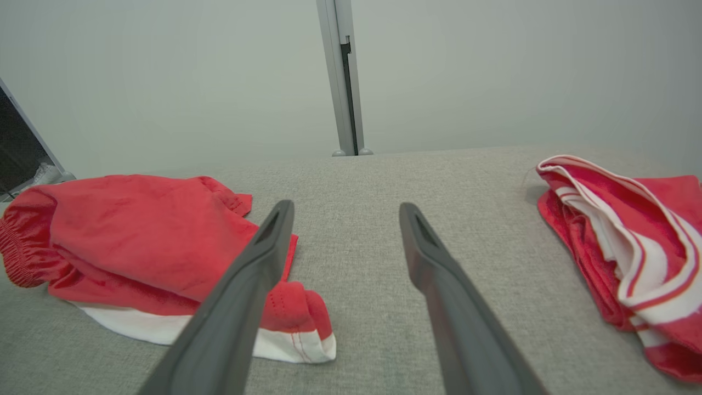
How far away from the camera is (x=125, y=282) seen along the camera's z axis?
203mm

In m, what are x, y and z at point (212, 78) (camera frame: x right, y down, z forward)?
(-0.328, -0.277, 0.634)

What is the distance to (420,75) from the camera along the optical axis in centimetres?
57.5

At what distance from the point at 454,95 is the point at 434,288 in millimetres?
605

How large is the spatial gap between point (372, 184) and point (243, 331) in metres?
0.26

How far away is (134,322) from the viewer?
19.0cm

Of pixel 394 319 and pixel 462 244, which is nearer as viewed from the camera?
pixel 394 319

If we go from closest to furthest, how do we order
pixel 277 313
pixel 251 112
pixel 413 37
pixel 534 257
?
pixel 277 313 → pixel 534 257 → pixel 413 37 → pixel 251 112

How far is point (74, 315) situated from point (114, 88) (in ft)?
2.37

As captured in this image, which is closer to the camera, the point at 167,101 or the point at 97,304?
the point at 97,304

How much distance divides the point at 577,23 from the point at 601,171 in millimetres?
450

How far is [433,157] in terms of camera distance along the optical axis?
0.37 m

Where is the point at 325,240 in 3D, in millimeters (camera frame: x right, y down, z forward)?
(-21, 41, 237)

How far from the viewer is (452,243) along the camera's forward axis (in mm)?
218

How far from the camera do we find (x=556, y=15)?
48.0 cm

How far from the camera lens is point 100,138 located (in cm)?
77.3

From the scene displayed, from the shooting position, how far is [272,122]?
2.223 ft

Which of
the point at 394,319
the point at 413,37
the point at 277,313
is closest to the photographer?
the point at 277,313

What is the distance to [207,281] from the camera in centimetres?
17.7

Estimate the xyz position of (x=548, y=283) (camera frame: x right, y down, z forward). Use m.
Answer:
(0.136, 0.061, 0.179)

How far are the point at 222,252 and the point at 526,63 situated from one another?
0.64 metres

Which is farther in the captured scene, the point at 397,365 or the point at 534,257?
the point at 534,257
